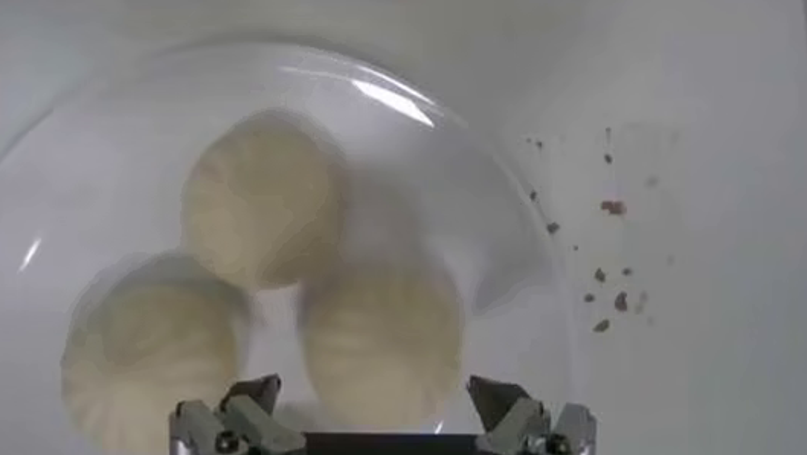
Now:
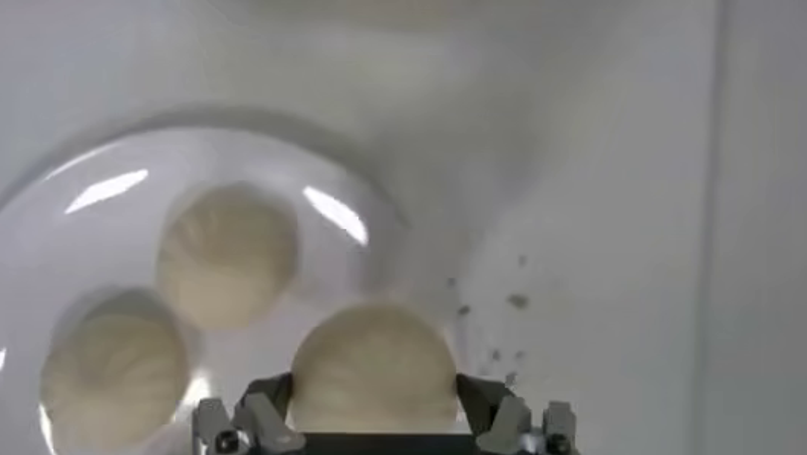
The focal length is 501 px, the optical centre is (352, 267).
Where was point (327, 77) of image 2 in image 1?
out of view
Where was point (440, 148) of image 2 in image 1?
out of view
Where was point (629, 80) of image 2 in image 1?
out of view
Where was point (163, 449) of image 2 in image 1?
hidden
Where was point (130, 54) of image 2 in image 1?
out of view
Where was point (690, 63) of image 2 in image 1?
out of view
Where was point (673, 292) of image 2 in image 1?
out of view
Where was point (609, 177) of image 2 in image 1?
out of view
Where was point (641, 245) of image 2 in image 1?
out of view
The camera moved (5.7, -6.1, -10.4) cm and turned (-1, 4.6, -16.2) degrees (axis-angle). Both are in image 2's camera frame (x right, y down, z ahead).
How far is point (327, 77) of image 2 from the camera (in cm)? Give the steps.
Same point in image 1: out of view, so can't triangulate
Depth by eye ≈ 38.0 cm
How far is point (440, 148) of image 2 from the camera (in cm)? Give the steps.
Same point in image 1: out of view, so can't triangulate
Depth by eye ≈ 40.0 cm
